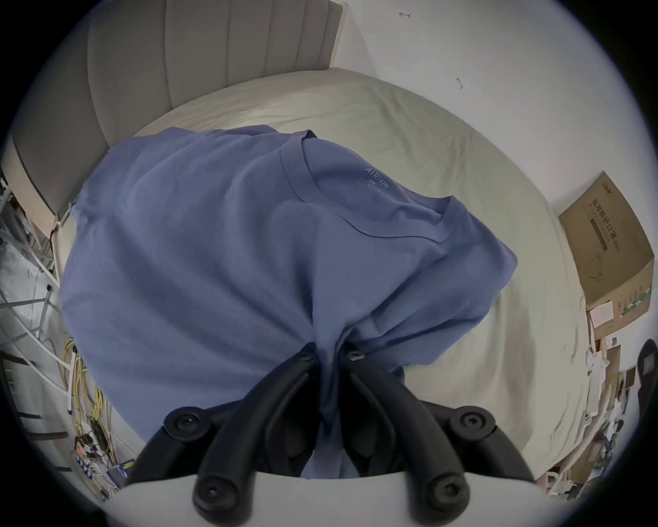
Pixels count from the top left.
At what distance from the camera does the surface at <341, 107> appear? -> The depth is 28.2 cm.
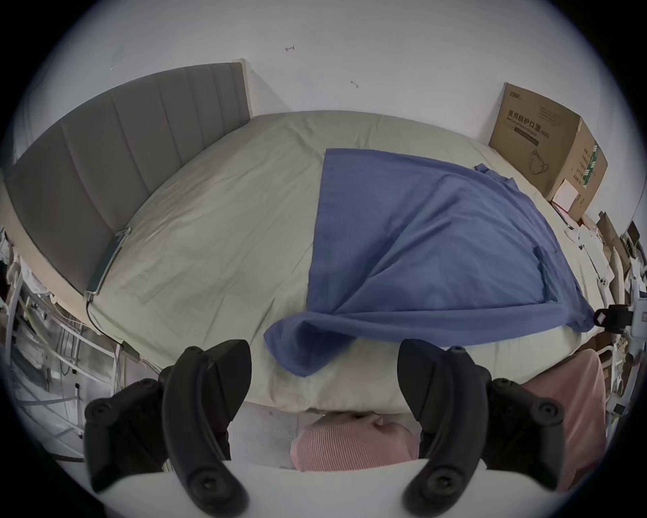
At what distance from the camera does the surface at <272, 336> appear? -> The depth is 15.8 cm.
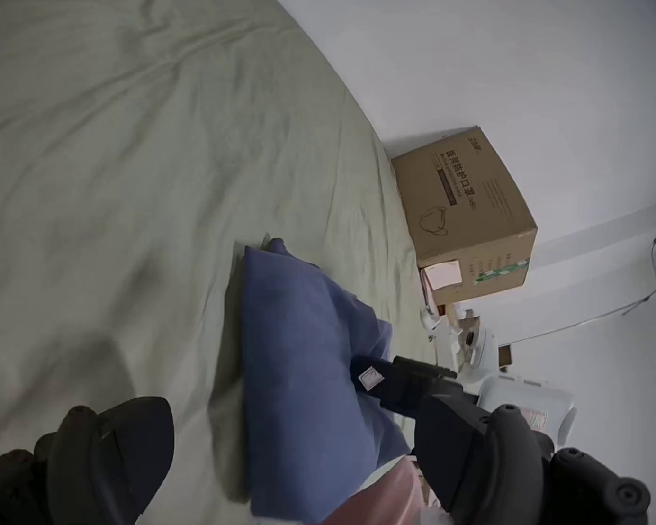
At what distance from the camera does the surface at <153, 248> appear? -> The depth is 12.3 cm.
